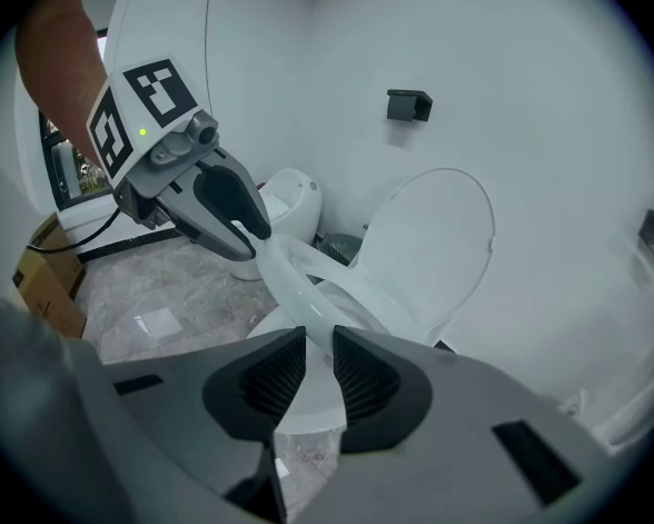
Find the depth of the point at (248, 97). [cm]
88.0 centimetres
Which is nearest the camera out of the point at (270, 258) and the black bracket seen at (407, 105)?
the point at (270, 258)
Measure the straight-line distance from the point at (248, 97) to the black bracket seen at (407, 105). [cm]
120.5 centimetres
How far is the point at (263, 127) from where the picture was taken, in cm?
110.0 centimetres
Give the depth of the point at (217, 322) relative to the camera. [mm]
776 millimetres
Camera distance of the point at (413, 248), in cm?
46.7 centimetres
